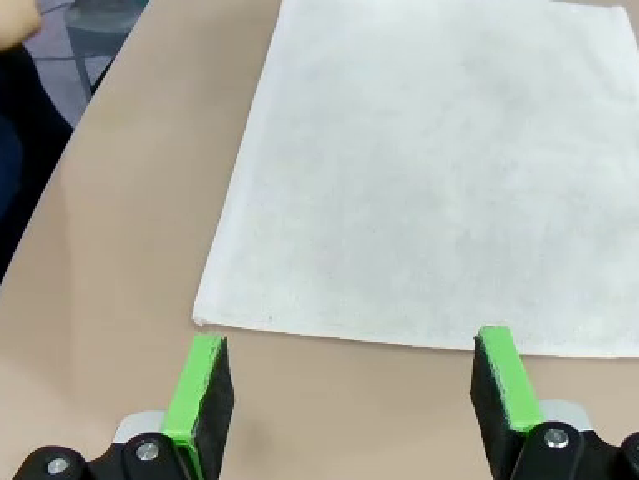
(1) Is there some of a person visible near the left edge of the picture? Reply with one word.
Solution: Yes
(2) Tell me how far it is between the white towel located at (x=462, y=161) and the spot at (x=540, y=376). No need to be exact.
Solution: approximately 17 centimeters
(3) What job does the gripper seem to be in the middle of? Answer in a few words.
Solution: Possibly folding or handling a cloth
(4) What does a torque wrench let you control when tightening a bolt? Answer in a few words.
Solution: How much torque is applied
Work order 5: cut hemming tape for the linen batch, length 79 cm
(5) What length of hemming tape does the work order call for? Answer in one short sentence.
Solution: The work order calls for 79 cm of hemming tape.
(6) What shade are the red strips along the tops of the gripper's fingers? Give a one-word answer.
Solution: Green
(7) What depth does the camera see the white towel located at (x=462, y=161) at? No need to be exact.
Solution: approximately 44 centimeters
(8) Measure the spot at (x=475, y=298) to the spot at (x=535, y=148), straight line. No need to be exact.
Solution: approximately 14 centimeters
